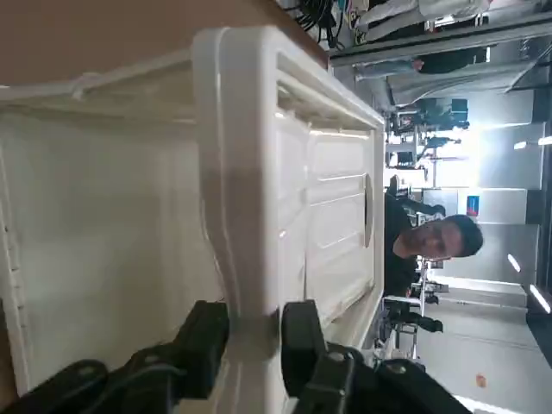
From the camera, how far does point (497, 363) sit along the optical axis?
5.903 metres

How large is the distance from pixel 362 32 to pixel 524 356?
6125mm

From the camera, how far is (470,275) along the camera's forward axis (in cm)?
671.9

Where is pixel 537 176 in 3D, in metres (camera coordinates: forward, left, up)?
(6.060, -4.750, 0.628)

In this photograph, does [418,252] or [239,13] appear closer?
[239,13]

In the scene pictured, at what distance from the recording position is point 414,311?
22.613 feet

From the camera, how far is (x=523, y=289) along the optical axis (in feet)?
20.901

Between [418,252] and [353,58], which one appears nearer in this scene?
[353,58]

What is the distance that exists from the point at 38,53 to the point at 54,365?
10.31 inches

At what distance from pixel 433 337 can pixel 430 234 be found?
20.090ft

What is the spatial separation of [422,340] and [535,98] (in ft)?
16.239

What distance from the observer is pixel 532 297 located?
6.280m

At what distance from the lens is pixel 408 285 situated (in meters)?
1.562

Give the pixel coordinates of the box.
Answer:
(327,197)

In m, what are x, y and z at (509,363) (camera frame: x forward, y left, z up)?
(5.852, -4.081, -2.709)

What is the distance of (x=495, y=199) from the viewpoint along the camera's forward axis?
6.363 meters

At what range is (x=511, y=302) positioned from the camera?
6480 mm

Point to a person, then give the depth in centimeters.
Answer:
[432, 241], 141.7 centimeters

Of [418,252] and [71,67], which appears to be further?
[418,252]
